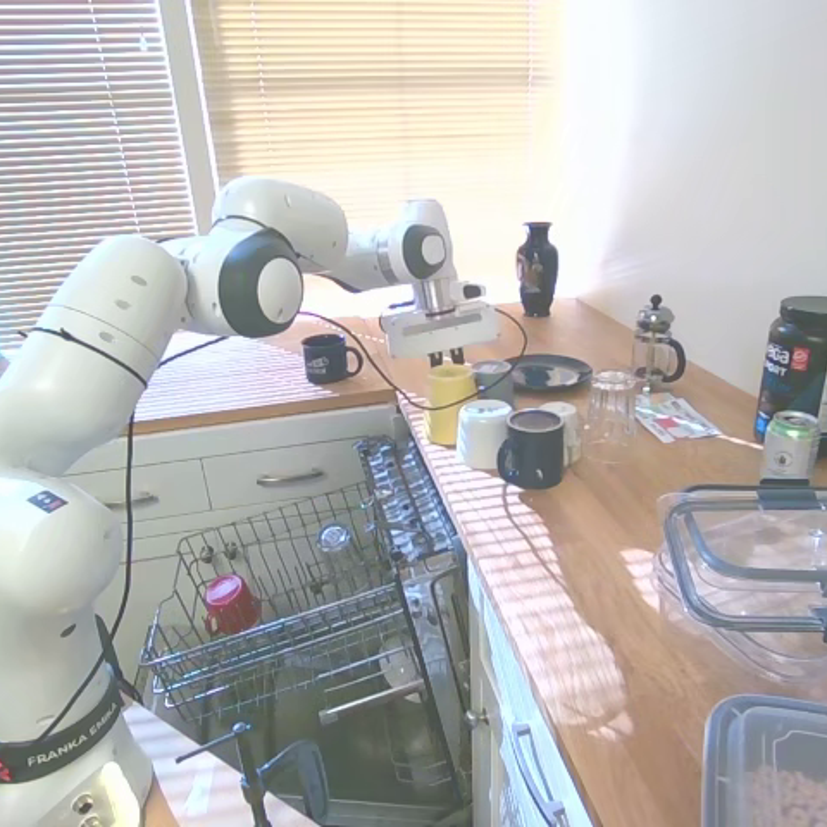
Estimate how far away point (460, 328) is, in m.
1.170
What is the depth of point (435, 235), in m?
1.059
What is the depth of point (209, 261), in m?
0.694
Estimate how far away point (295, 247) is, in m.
0.799
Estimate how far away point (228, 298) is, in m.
0.681
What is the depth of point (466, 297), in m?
1.141
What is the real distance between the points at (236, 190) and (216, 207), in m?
0.034
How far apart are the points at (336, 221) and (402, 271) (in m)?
0.205
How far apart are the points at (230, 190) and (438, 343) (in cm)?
49.6
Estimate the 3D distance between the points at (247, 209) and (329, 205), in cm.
12.6
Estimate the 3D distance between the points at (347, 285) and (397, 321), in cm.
11.2
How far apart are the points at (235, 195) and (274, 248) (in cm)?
10.8
